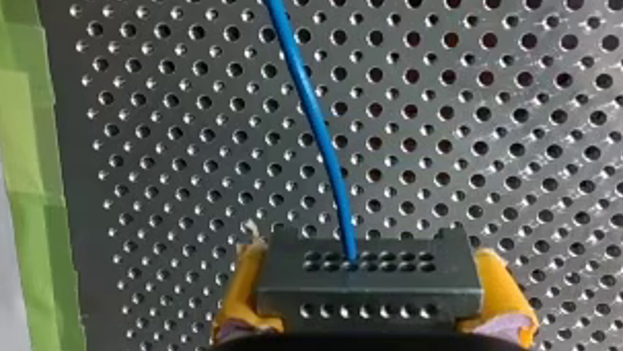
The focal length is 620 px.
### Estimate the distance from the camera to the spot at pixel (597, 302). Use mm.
~365 millimetres

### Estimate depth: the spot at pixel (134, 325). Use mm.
~446 millimetres

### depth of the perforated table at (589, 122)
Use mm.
~326 millimetres

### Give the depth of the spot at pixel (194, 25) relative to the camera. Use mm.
~352 millimetres

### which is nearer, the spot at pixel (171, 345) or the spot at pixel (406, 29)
the spot at pixel (406, 29)

